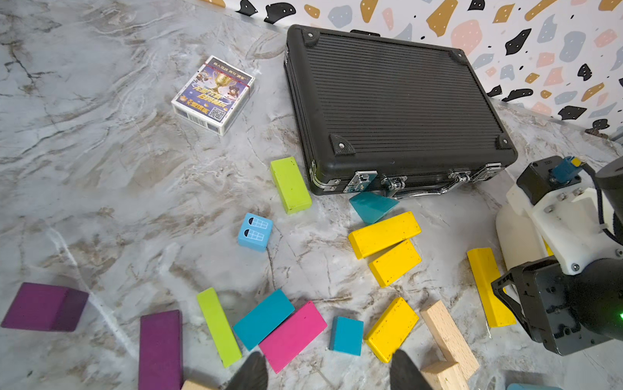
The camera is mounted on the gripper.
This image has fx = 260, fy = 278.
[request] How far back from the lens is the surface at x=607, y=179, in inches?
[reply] ~5.6 inches.
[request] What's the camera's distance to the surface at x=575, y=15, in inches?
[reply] ~16.3 inches.
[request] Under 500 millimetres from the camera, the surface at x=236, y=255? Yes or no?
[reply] Yes.
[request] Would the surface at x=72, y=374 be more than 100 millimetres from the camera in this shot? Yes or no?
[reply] Yes.
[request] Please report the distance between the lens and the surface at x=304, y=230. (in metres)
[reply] ~0.294 metres.
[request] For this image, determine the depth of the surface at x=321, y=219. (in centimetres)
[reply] ~30.5 centimetres.
